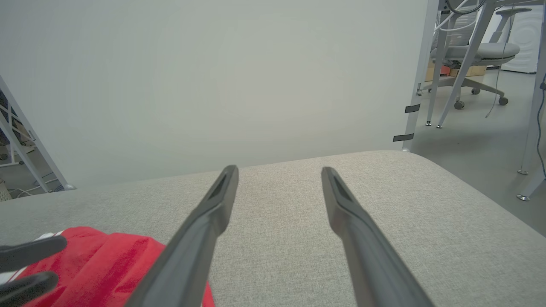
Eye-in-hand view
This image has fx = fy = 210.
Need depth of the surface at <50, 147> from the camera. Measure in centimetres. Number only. 65.9
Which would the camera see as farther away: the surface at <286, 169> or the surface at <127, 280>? surface at <286, 169>
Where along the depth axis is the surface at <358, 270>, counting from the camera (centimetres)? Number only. 6.5
